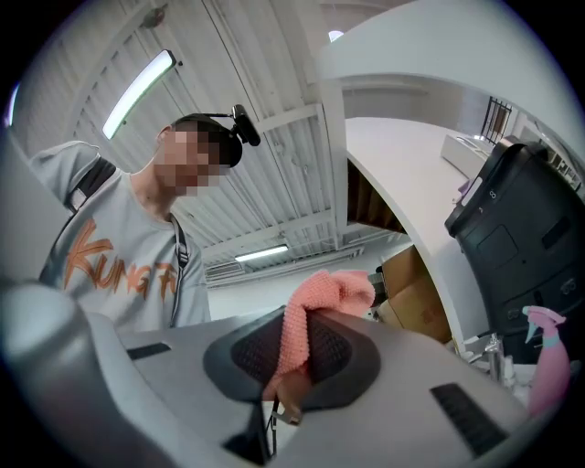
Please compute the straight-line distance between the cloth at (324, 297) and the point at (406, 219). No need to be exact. Approx. 3 feet
